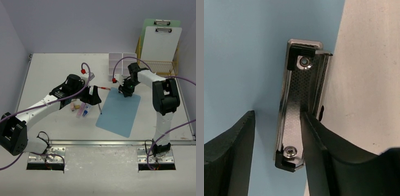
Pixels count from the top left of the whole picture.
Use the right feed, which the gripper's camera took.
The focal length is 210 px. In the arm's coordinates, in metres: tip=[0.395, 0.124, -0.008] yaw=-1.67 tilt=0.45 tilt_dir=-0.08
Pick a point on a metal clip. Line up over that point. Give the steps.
Metal clip: pixel (303, 101)
Where the gripper would land: (277, 117)
Offset right in the image ~ 0.017 m
Offset up in the image ~ 0.016 m
Image right, in the arm's axes = (cos(yaw), sin(yaw)) = (cos(-1.67), sin(-1.67)) = (-0.099, -0.995)
Image up, in the arm's axes = (-sin(yaw), cos(yaw)) = (0.995, -0.099)
Move = offset right * image right + offset up * image up = 0.017 * (-0.099, -0.995) + 0.016 * (0.995, -0.099) = (0.014, -0.018) m
New position = tip + move = (0.395, 0.124) + (0.014, -0.018) = (0.409, 0.106) m
Distance to move = sqrt(0.014**2 + (-0.018)**2) = 0.023 m
Lined up before the move (within 0.02 m)? 0.023 >= 0.02, so no
